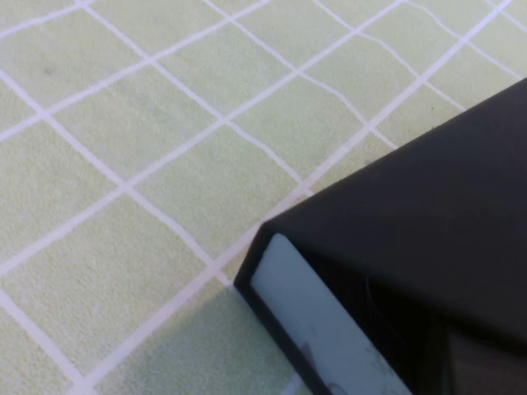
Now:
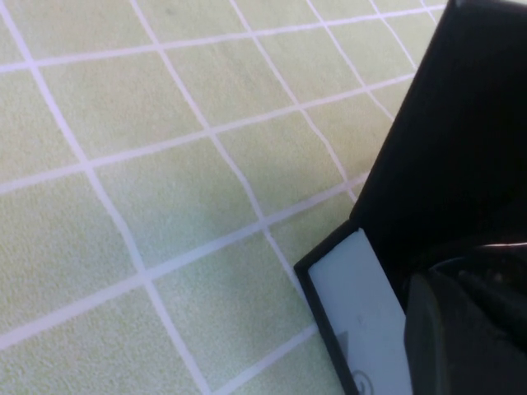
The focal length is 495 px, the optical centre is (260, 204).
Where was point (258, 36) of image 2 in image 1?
[157, 60]
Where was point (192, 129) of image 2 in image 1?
[103, 192]
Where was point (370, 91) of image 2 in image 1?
[304, 72]
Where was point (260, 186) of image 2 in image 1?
[199, 226]
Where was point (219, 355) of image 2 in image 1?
out of view
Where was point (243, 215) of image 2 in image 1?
[186, 268]
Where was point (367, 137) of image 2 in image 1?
[312, 123]
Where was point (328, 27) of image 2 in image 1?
[237, 20]
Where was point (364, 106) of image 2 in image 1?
[300, 91]
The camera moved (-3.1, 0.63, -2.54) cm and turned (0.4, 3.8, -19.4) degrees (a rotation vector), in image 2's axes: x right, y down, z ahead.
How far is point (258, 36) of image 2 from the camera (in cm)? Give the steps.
In image 1: (157, 60)
Lens distortion: small
Without the rotation = (157, 60) rotated by (-0.4, -3.8, 19.4) degrees = (177, 30)
Disparity in x = 177 - 258 = -81 px
Pixels from centre = 177 - 260 = -83 px
Depth = (focal length * move right - pixels from centre * move ahead) / disparity = (495 * (-3.1) - (-83) * (-2.54)) / (-81) = (-1534.5 - 210.82) / (-81) = -1745.32 / (-81) = 21.5 cm
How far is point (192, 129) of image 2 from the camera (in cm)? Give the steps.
In image 1: (103, 192)
Lens distortion: small
Without the rotation = (103, 192) rotated by (-0.4, -3.8, 19.4) degrees = (79, 137)
Disparity in x = 79 - 192 = -113 px
Pixels from centre = 79 - 260 = -181 px
Depth = (focal length * move right - pixels from centre * move ahead) / disparity = (495 * (-3.1) - (-181) * (-2.54)) / (-113) = (-1534.5 - 459.74) / (-113) = -1994.24 / (-113) = 17.6 cm
